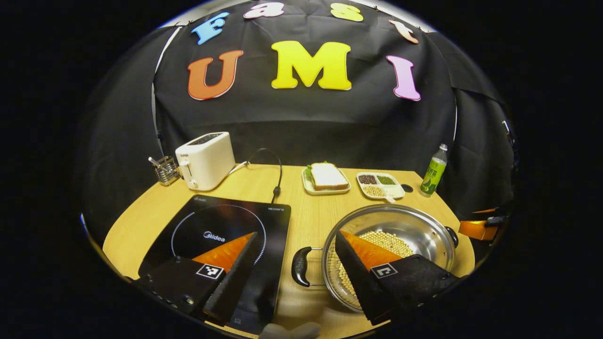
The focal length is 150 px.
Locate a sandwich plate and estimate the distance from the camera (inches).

(326,178), 17 inches

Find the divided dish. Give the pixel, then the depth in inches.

(380,184), 16 inches

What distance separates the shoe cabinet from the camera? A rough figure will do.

I can't see the shoe cabinet here.

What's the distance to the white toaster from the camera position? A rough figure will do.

around 14 inches

